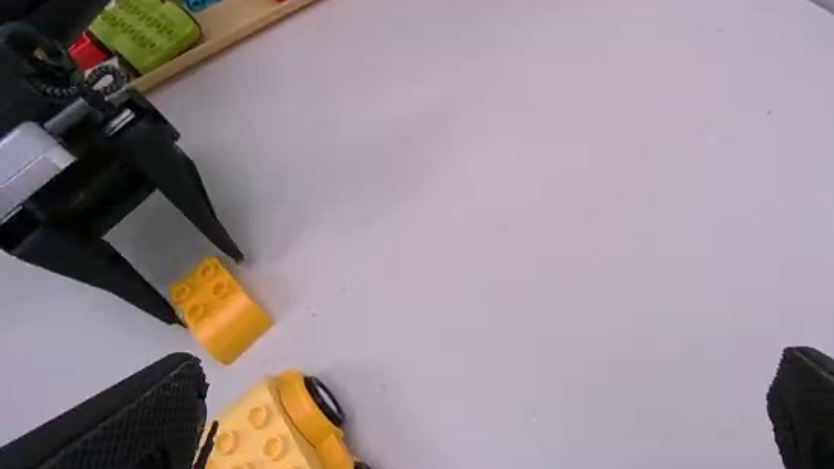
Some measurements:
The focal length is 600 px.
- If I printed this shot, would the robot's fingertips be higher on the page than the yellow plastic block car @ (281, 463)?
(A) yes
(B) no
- (A) yes
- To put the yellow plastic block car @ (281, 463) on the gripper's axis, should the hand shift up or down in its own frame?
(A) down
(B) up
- (A) down
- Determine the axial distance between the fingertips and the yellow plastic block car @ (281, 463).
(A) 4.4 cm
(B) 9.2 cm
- (B) 9.2 cm
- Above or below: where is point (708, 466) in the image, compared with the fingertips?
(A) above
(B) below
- (B) below
